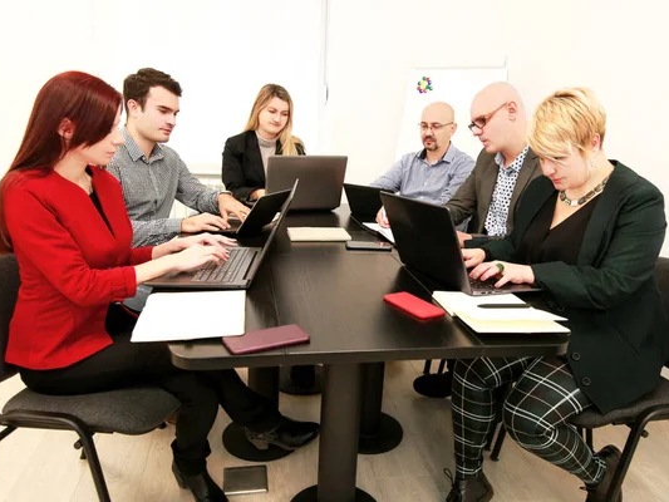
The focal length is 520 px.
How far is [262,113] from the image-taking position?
2.85 meters

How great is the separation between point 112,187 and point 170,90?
68 cm

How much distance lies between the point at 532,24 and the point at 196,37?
7.14 feet

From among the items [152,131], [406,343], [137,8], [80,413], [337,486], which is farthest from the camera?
[137,8]

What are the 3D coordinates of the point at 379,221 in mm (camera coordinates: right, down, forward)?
(184, -120, 2104)

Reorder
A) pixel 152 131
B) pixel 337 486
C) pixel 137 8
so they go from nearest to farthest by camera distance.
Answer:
pixel 337 486
pixel 152 131
pixel 137 8

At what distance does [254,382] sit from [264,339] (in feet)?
3.28

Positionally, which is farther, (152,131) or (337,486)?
(152,131)

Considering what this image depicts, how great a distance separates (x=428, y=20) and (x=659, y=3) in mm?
1761

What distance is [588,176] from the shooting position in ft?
4.70

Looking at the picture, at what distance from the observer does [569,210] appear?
1.51 meters

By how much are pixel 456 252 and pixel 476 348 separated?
30 cm

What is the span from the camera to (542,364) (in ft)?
4.59

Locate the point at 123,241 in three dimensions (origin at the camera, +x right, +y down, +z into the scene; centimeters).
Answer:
(-59, -3, 146)

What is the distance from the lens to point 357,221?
7.37 feet

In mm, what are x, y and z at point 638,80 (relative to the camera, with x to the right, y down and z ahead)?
(1349, -755, 2267)

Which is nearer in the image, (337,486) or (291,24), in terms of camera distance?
(337,486)

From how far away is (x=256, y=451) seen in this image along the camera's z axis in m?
1.84

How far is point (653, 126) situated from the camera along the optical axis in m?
2.18

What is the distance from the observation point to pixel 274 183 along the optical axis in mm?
2160

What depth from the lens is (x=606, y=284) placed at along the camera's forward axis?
1.28 m

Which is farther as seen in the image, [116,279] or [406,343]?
[116,279]

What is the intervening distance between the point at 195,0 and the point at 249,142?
4.16 ft
